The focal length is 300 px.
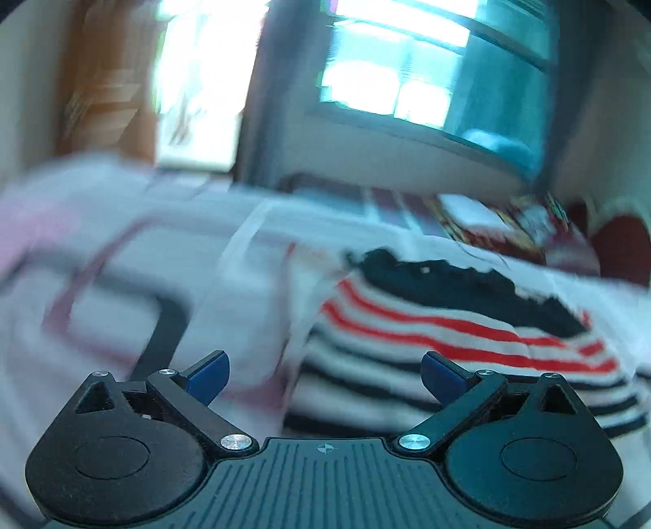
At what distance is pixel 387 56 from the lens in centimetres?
148.8

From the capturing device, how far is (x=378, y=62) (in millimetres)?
1509

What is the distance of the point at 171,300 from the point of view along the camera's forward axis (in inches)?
9.30

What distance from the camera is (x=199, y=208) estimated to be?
0.392m

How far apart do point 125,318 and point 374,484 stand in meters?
0.234

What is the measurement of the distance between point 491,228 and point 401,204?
57.1cm

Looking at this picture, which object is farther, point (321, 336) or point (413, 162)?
point (413, 162)

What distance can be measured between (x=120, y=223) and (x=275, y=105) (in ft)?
4.952

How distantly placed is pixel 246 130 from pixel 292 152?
12.47 inches

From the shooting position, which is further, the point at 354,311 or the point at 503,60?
the point at 503,60

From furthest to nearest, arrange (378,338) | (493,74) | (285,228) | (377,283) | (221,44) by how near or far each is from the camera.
(221,44), (493,74), (285,228), (377,283), (378,338)

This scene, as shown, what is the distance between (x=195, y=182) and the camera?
466 millimetres

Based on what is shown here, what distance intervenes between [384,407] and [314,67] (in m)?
1.861

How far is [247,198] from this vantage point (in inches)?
17.84

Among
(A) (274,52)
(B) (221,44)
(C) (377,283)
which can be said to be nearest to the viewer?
(C) (377,283)

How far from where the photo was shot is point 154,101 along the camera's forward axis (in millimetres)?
1623

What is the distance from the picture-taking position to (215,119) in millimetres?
2922

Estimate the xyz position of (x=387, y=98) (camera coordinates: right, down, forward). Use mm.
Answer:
(382, -1160, 1641)

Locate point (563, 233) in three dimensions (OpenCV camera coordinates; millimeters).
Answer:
(1294, -269, 1279)

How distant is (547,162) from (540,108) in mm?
436

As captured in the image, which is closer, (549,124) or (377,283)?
(377,283)

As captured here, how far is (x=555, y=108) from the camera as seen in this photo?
1382 mm

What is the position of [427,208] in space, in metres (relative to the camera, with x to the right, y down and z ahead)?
(0.601, -0.446, 1.721)
